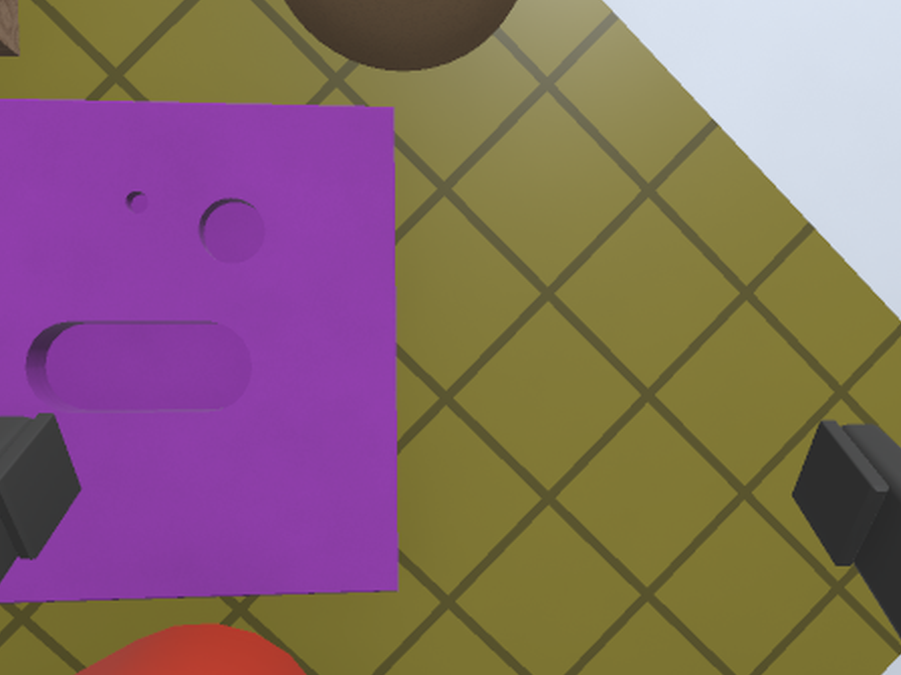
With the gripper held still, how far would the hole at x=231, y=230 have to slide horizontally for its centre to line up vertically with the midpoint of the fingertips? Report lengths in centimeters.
7

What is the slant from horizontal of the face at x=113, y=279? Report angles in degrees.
0

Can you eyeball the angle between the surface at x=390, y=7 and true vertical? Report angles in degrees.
3

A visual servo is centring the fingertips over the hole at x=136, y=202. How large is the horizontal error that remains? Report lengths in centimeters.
9

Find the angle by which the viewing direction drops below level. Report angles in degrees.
85

